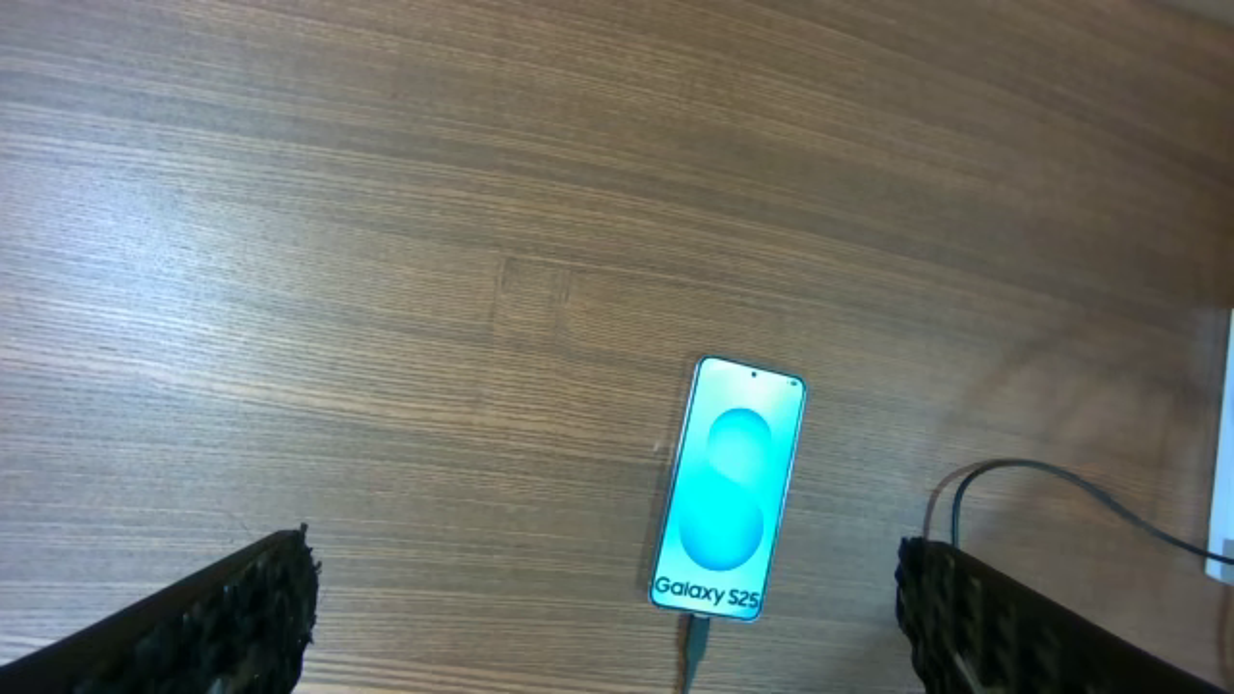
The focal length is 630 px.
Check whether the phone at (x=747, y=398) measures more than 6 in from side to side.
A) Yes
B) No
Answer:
B
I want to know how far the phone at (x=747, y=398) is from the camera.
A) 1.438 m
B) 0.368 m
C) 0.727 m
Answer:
B
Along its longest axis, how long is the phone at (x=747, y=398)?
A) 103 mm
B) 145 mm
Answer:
B
